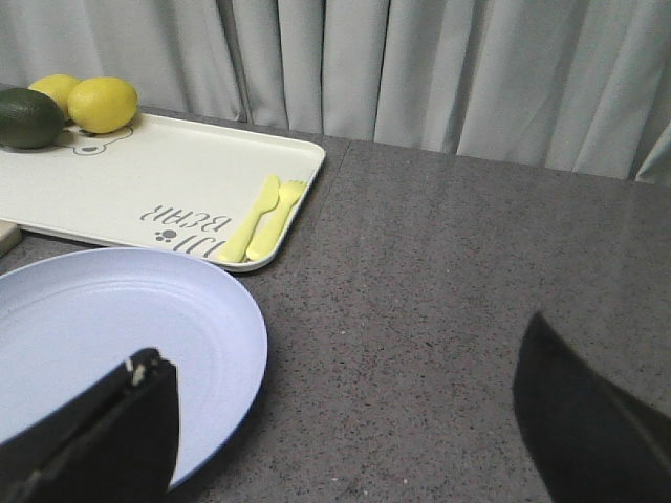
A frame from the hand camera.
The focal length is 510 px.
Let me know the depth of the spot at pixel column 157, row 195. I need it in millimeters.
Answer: 542 mm.
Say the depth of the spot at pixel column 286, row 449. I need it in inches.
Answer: 12.7 in.
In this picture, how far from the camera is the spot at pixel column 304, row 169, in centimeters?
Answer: 61.1 cm.
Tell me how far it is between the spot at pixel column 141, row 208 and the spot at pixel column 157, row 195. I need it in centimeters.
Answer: 2.7 cm.
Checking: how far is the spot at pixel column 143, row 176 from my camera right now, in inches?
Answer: 22.5 in.
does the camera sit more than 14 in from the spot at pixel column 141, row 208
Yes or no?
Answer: Yes.
